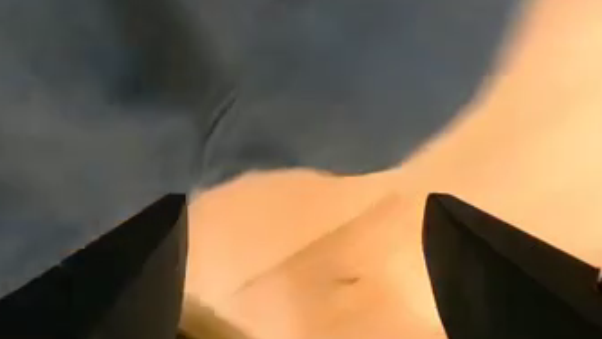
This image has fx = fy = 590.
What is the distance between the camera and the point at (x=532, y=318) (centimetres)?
6.7 centimetres.
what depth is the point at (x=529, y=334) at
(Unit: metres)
0.067 metres.
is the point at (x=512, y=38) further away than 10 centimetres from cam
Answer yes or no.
Yes.
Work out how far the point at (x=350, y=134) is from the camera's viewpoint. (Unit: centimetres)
19.1 centimetres.
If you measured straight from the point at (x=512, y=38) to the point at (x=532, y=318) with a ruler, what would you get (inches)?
5.2 inches.
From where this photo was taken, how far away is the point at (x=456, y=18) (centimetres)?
17.1 centimetres.
